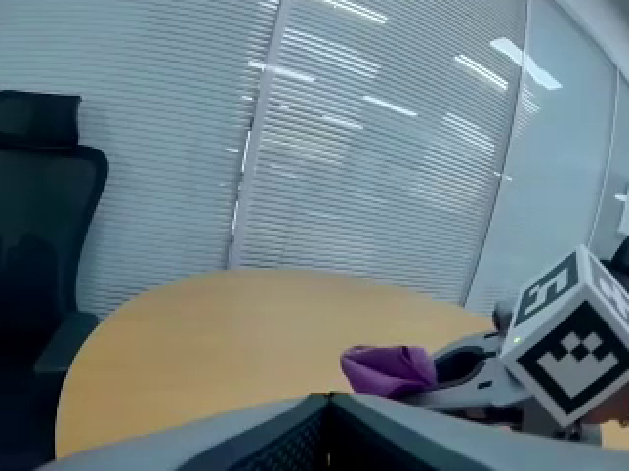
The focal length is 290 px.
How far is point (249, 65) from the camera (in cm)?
86.4
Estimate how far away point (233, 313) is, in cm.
56.9
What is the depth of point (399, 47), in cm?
99.0
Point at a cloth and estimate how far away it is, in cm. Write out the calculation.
Pixel: (389, 366)
Edge pixels: (342, 372), (436, 372)
Span in the image = 436 - 342 = 94 px
Physical span ≈ 8.1 cm
Distance = focal length × physical span / span in the image = 290 × 8.1 / 94 = 25.0 cm
